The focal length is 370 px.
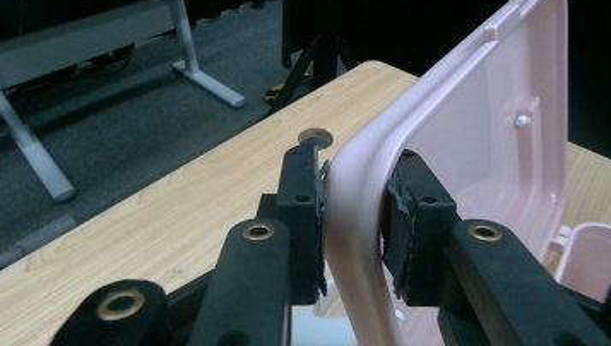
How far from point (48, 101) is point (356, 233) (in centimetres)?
194.6

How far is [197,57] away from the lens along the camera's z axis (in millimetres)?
1957

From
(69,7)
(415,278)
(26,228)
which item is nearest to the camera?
(415,278)

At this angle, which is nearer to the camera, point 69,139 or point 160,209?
point 160,209

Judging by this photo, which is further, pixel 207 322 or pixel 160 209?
pixel 160 209

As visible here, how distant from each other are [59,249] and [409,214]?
1.371 ft

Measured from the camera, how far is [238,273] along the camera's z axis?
0.064m

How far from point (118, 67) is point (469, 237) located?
2101mm

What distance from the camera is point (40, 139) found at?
1471mm

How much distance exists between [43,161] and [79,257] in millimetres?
1209

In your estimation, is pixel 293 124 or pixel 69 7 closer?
pixel 293 124

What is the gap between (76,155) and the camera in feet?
4.634

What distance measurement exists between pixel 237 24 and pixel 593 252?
2287mm

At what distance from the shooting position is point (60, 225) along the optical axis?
1.190m

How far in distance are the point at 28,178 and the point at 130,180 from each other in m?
0.353

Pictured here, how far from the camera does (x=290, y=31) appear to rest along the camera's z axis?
147.0 cm

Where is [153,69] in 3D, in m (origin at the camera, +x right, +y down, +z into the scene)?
(-0.747, -0.508, 1.857)

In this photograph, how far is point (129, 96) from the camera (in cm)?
168.7

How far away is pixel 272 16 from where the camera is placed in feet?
7.722

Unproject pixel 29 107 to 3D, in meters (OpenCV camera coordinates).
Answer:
(-1.171, -0.279, 1.619)

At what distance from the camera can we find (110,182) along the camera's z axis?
51.92 inches

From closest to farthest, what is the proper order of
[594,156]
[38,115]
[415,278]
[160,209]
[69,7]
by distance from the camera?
1. [415,278]
2. [160,209]
3. [594,156]
4. [69,7]
5. [38,115]

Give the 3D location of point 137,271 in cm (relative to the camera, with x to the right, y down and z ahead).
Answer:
(-16.5, 9.8, 36.9)
